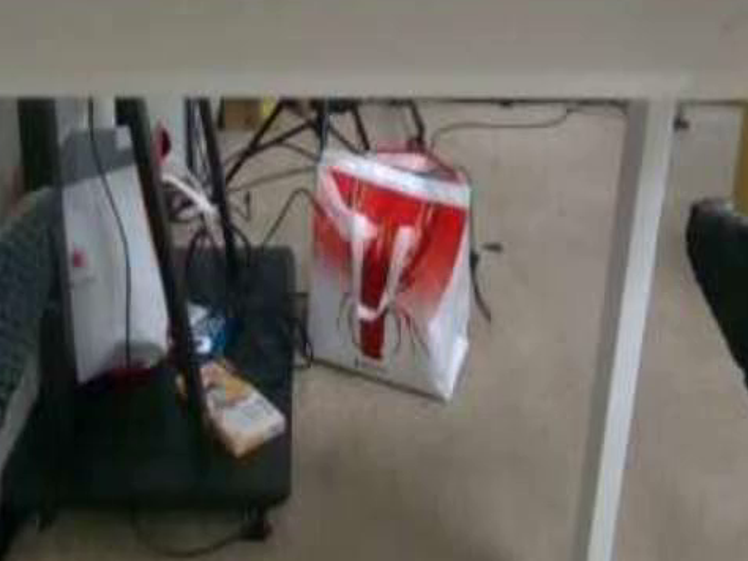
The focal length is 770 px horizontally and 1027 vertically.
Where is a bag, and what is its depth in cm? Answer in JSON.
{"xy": [388, 315], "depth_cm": 139.3}
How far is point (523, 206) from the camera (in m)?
2.186
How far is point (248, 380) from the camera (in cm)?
130.5
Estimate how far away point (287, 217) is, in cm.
203.4
